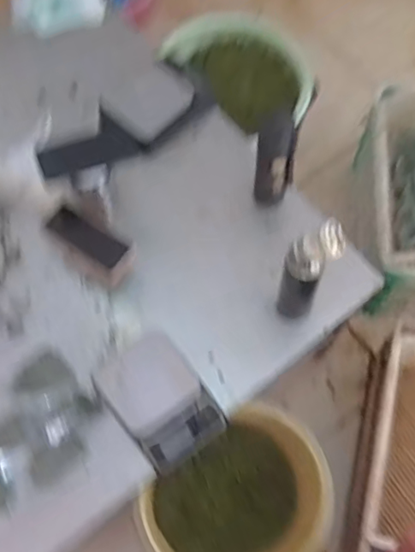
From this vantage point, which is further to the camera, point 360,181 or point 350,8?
point 350,8

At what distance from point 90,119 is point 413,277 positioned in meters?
0.810

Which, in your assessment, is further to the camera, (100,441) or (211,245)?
(211,245)

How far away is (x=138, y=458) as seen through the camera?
99.7 cm

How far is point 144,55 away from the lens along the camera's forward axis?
136.1 cm

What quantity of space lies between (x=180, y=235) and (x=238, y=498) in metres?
0.551

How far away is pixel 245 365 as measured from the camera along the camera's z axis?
42.00 inches

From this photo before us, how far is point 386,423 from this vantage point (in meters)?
1.195

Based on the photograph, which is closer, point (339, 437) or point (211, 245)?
point (211, 245)

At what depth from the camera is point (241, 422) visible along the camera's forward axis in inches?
45.35

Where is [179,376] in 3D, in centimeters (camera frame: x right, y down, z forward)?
(-5.0, 17.8, 100.1)

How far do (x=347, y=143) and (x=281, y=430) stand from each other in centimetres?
129.9

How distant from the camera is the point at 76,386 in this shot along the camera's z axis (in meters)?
1.046

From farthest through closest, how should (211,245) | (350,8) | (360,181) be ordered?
(350,8), (360,181), (211,245)

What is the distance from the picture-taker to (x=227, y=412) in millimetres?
999

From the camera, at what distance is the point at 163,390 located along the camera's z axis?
3.259 ft

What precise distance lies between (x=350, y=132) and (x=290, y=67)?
25.54 inches

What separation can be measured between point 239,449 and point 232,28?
1091 mm

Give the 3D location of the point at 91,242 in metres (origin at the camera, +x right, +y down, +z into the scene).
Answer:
(-0.206, -0.056, 1.055)

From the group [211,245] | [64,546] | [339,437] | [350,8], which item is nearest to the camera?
[64,546]

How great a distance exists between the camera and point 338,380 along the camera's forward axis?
150.5 cm

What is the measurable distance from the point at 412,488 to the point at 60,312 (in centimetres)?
86.8

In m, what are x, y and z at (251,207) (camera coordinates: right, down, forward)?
(0.089, -0.134, 1.184)
